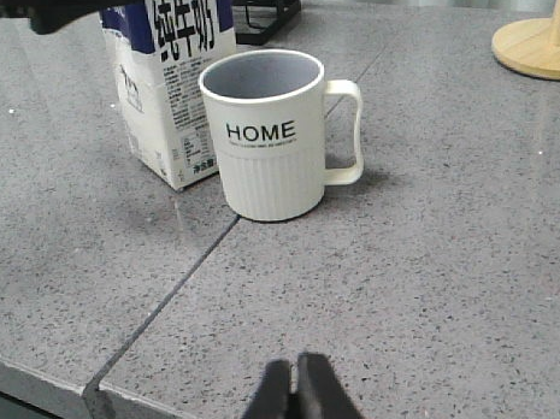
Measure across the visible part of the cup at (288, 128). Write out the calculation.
True size ~ 11.5 cm
Endpoints: (270, 50), (308, 210)
Size in pixels = sqrt((308 - 270)**2 + (210 - 50)**2) = 164 px
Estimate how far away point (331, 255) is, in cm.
39.1
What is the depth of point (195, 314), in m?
0.36
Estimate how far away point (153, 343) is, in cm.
34.3
